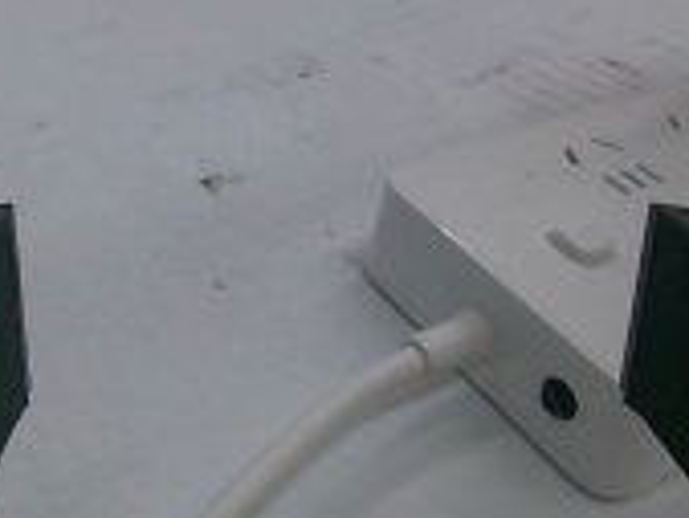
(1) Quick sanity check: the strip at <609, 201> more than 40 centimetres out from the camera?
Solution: nope
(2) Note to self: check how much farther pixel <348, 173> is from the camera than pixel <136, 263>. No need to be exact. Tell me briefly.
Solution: The range offset of pixel <348, 173> beyond pixel <136, 263> is 5 centimetres.
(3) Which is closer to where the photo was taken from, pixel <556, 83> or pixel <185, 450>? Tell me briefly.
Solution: Looking at pixel <556, 83> and pixel <185, 450>, the camera sits closer to pixel <185, 450>.
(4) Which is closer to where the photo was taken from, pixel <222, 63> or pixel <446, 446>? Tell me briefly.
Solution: Of pixel <222, 63> and pixel <446, 446>, the shallower in depth is pixel <446, 446>.
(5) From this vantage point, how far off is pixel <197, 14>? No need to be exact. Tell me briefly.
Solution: From where the picture was taken, pixel <197, 14> is about 34 centimetres away.
